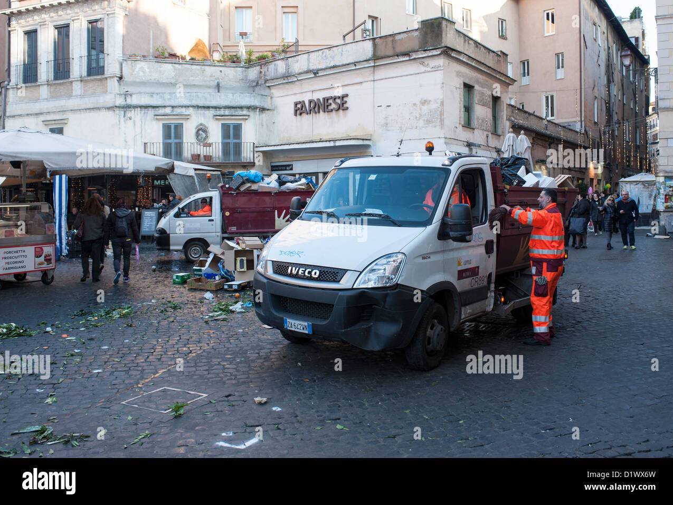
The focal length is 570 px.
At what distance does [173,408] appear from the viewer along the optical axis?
189 inches

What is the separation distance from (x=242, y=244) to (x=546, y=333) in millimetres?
6679

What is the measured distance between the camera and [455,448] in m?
4.04

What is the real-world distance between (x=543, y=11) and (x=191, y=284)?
36.9 m

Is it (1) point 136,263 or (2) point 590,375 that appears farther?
(1) point 136,263

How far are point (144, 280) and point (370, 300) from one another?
893cm

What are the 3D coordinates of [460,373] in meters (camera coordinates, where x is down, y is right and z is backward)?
(1.23, 1.26, -5.80)

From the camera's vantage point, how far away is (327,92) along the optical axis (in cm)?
2674

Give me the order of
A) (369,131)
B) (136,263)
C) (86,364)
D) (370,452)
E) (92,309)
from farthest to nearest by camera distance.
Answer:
(369,131)
(136,263)
(92,309)
(86,364)
(370,452)

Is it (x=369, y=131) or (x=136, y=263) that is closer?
(x=136, y=263)

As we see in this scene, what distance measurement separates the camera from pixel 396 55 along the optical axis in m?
24.2

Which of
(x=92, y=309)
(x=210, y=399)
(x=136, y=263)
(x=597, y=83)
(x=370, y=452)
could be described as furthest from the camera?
(x=597, y=83)

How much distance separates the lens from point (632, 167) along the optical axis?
52.5m

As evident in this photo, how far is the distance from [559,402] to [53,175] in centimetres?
1590

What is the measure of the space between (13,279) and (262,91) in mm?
18629

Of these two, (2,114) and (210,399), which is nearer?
(210,399)

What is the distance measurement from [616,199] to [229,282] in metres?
15.6

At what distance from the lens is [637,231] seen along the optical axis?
92.9ft

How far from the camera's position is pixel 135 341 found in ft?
23.7

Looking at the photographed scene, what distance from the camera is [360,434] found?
4.30 m

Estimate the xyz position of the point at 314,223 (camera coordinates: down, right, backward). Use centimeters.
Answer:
(-32, -24, -621)

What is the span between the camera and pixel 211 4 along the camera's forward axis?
33719 millimetres

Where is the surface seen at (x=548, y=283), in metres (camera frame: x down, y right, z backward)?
(0.37, 2.53, -6.79)
